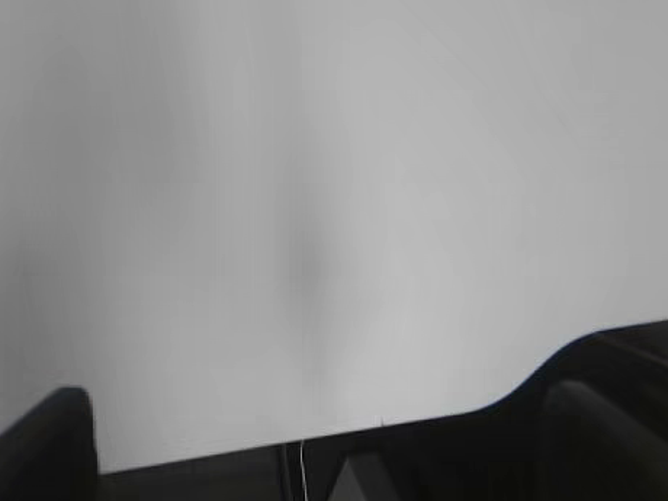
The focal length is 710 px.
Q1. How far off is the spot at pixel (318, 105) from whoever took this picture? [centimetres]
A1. I'd estimate 27.1 centimetres.

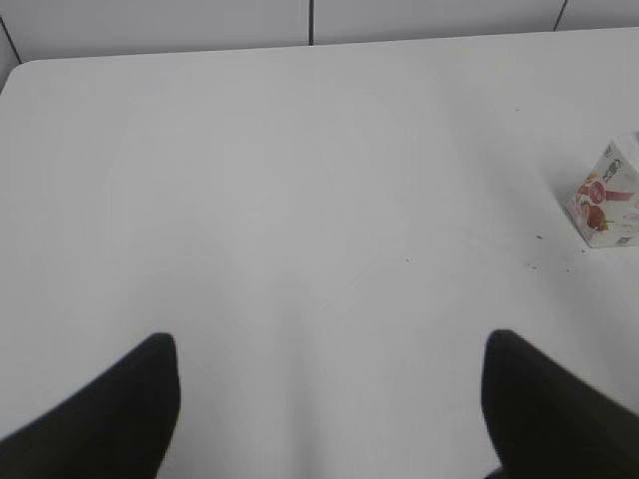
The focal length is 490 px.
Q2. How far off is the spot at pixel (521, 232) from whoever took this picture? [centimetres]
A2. I'd estimate 44.2 centimetres.

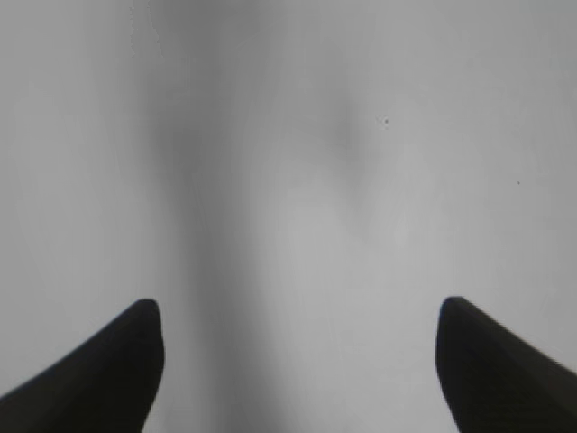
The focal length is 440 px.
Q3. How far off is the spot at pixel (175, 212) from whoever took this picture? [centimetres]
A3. I'd estimate 27.0 centimetres.

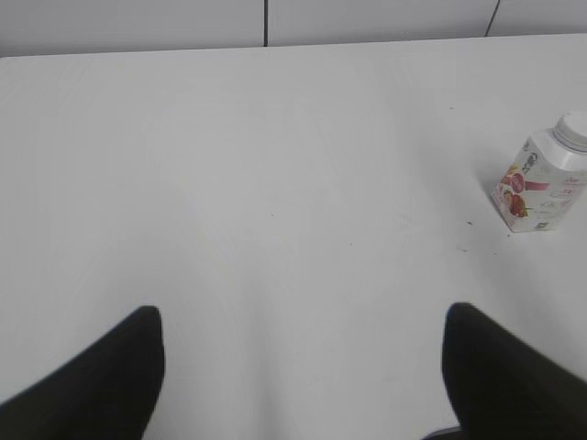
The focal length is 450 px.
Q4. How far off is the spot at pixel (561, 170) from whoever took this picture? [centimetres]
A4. I'd estimate 37.0 centimetres.

